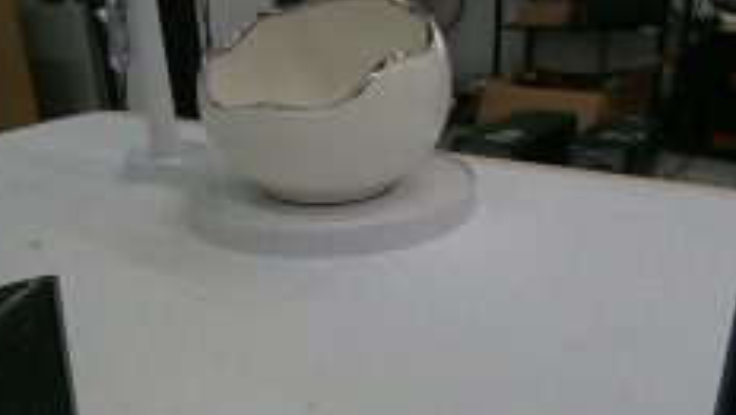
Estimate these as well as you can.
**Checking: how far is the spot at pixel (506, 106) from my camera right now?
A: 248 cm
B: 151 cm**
A

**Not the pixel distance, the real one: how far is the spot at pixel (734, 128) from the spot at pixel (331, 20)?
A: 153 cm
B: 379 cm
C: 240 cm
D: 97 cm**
C

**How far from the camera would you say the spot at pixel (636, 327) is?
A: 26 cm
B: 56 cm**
A

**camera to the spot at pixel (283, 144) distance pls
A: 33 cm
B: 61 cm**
A

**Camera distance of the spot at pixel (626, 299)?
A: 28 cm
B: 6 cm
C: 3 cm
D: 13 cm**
A

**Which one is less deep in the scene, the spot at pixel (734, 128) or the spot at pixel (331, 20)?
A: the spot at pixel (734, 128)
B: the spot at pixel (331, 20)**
B

